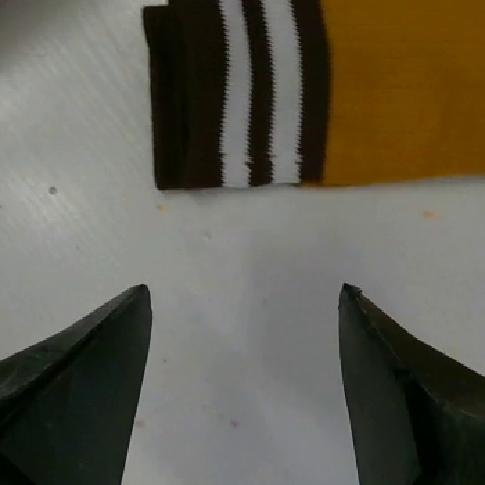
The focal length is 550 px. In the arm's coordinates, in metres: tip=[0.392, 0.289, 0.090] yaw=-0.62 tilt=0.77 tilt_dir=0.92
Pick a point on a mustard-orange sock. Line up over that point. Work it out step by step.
Mustard-orange sock: at (474, 56)
Where the gripper would land: (246, 259)
Gap right in the picture ≈ 0.086 m
Gap up in the picture ≈ 0.077 m
Picture right, in the arm's axes = (cos(yaw), sin(yaw)) = (cos(-0.62), sin(-0.62)) = (0.814, -0.581)
Picture up, in the arm's axes = (-sin(yaw), cos(yaw)) = (0.581, 0.814)
Move = gap right × picture right + gap up × picture up = 0.086 × (0.814, -0.581) + 0.077 × (0.581, 0.814) = (0.115, 0.013) m
Goal = tip + move = (0.392, 0.289) + (0.115, 0.013) = (0.507, 0.302) m
Distance to move = √(0.115² + 0.013²) = 0.116 m
Already lined up (within 0.02 m)? 0.116 ≥ 0.02, so no
